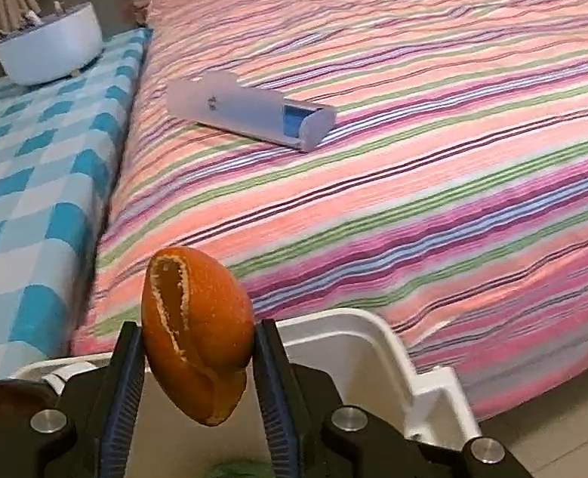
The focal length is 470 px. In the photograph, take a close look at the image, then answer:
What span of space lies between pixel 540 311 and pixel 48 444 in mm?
457

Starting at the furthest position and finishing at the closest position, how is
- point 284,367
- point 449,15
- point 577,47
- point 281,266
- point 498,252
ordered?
point 449,15
point 577,47
point 498,252
point 281,266
point 284,367

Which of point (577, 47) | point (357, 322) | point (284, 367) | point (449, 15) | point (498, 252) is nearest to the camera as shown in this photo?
point (284, 367)

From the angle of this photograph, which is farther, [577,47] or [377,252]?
[577,47]

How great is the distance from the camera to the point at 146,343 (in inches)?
4.14

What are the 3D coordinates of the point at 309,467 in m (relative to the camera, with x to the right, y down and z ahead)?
(0.004, 0.038, 0.071)

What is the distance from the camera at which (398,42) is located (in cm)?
52.7

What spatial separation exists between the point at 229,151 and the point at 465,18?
0.438 m

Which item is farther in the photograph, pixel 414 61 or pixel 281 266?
pixel 414 61

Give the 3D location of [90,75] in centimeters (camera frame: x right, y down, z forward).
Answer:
(-35.2, -29.3, 73.2)

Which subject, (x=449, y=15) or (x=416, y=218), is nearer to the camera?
(x=416, y=218)

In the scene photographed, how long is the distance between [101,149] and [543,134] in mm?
451

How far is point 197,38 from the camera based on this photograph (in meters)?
0.749

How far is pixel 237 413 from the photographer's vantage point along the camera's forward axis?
261 mm

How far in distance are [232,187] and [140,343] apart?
0.246 metres

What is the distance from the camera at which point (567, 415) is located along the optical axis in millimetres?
583

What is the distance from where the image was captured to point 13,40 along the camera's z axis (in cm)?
67.2

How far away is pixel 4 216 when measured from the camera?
1.266 feet

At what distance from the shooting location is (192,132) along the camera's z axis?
43.1cm

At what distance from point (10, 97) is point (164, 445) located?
31.76 inches

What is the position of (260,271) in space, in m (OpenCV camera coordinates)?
(-0.023, 0.022, 0.319)

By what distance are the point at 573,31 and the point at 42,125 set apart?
2.506 feet

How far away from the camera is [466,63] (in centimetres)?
45.5
